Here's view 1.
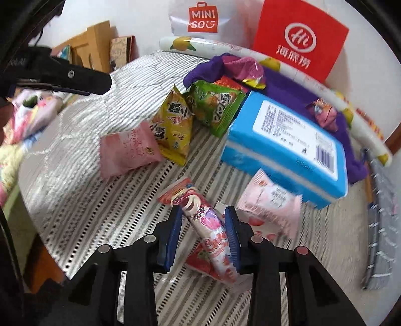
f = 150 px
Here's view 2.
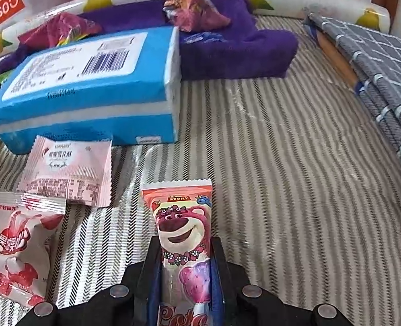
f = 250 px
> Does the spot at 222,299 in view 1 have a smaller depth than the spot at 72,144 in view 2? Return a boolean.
True
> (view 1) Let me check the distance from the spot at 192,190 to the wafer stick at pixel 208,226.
Approx. 36 millimetres
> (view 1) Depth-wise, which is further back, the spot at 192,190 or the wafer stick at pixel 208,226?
The spot at 192,190
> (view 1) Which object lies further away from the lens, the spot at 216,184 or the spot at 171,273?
The spot at 216,184
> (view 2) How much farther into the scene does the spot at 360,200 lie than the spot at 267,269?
Approx. 22 millimetres
